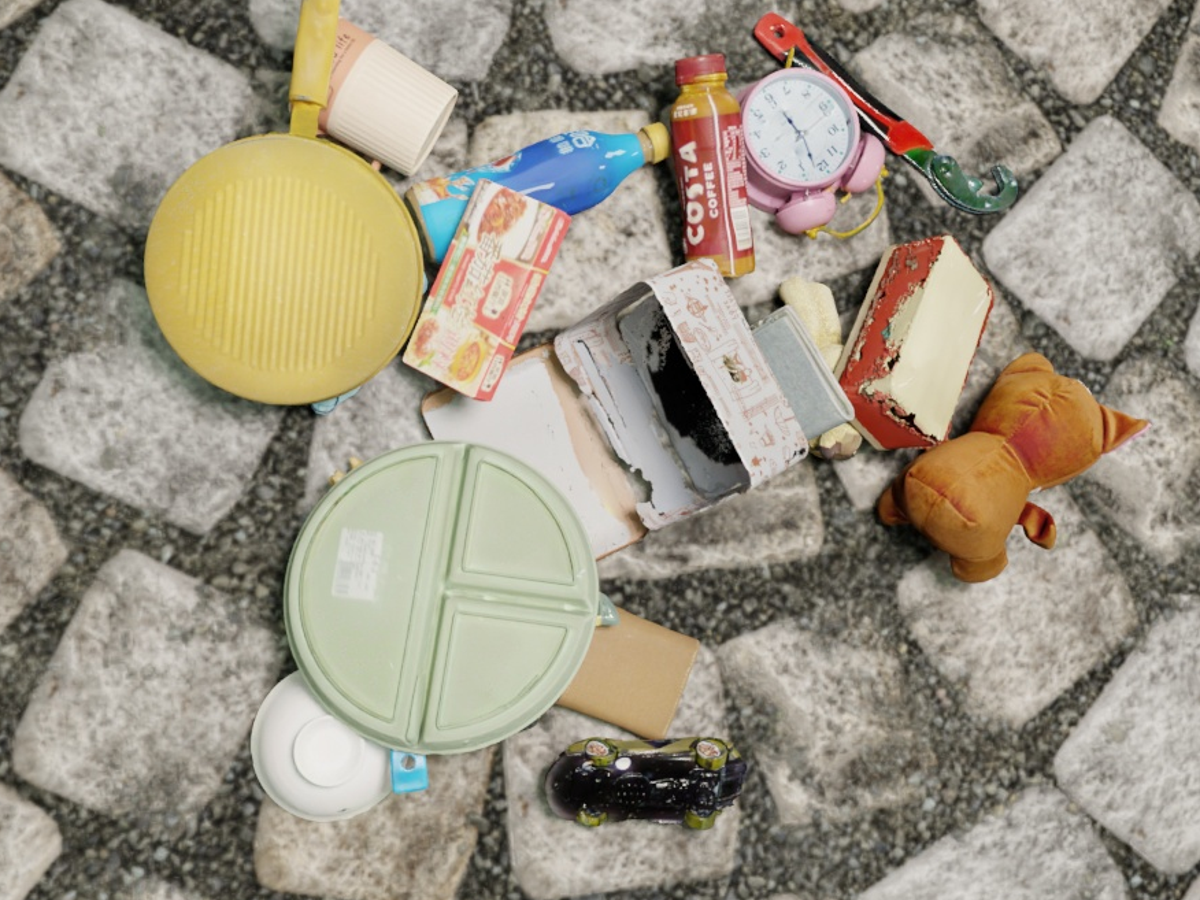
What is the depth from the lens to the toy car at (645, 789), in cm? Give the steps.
Edges: (543, 782), (745, 782)
Actual size parallel to the image plane ≈ 15.5 cm
Size in the image = 745 − 543 = 202 px
Focal length ≈ 1260 px
Depth = focal length × actual size ÷ size in the image = 1260 × 15.5 ÷ 202 = 96.7 cm
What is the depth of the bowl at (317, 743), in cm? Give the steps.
Edges: (263, 700), (382, 801)
Actual size parallel to the image plane ≈ 11.4 cm
Size in the image = √((382 − 263)² + (801 − 700)²) = 156 px
Depth = focal length × actual size ÷ size in the image = 1260 × 11.4 ÷ 156 = 92.1 cm
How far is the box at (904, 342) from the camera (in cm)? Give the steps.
Edges: (949, 235), (875, 447)
Actual size parallel to the image plane ≈ 18.0 cm
Size in the image = √((949 − 875)² + (447 − 235)²) = 225 px
Depth = focal length × actual size ÷ size in the image = 1260 × 18.0 ÷ 225 = 100.8 cm
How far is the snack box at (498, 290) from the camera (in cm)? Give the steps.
Edges: (526, 196), (444, 385)
Actual size parallel to the image plane ≈ 15.4 cm
Size in the image = √((526 − 444)² + (385 − 196)²) = 206 px
Depth = focal length × actual size ÷ size in the image = 1260 × 15.4 ÷ 206 = 94.2 cm
